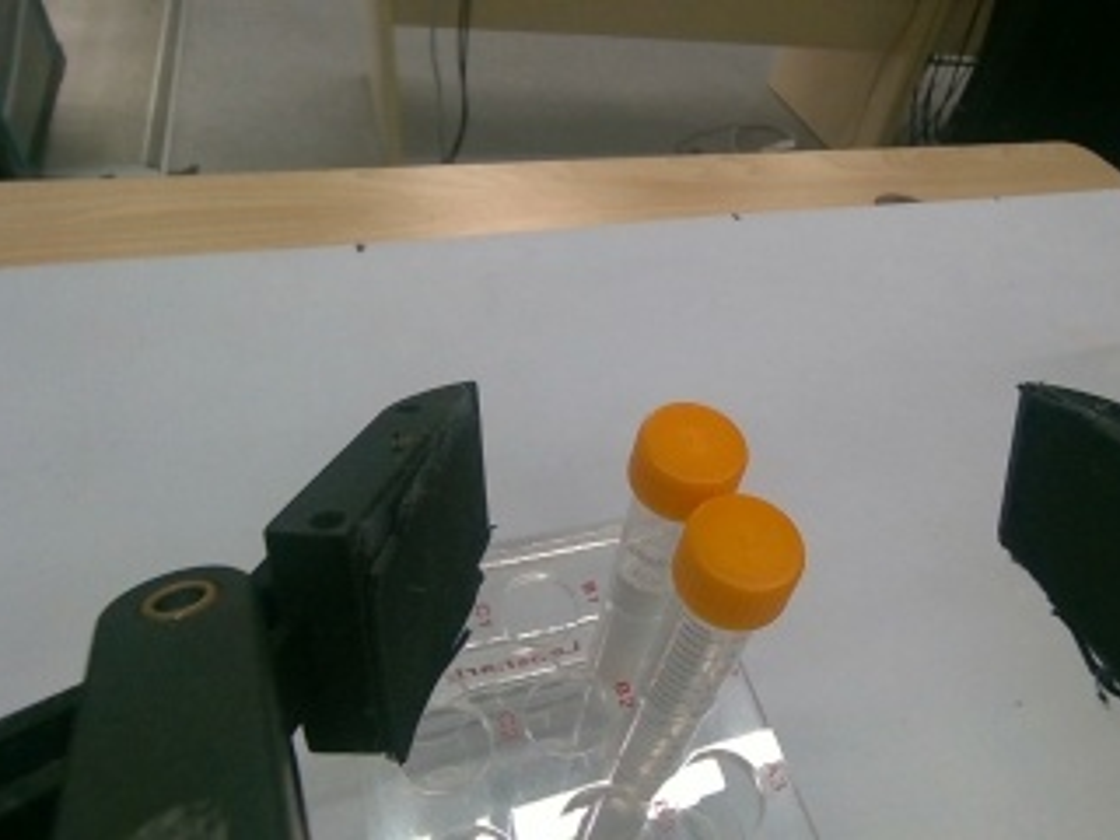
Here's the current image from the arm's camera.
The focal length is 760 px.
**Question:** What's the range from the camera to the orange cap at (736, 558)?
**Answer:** 122 mm

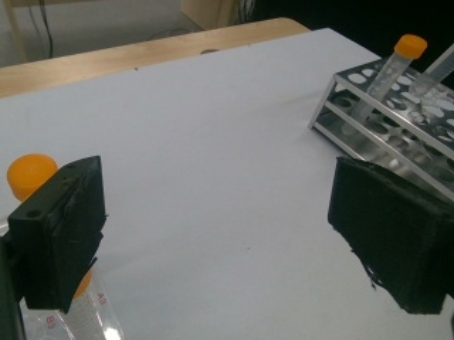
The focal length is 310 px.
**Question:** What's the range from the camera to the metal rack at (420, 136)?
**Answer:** 265 mm

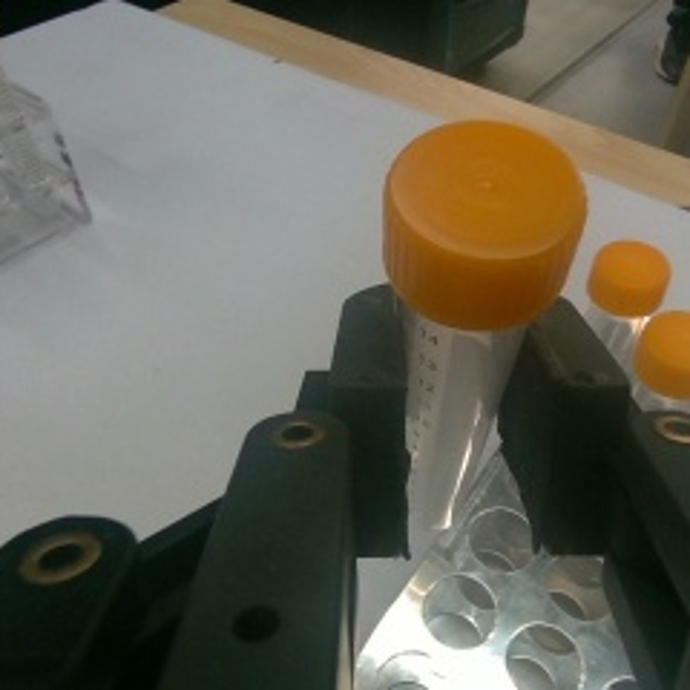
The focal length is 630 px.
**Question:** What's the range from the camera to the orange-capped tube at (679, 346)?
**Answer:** 148 mm

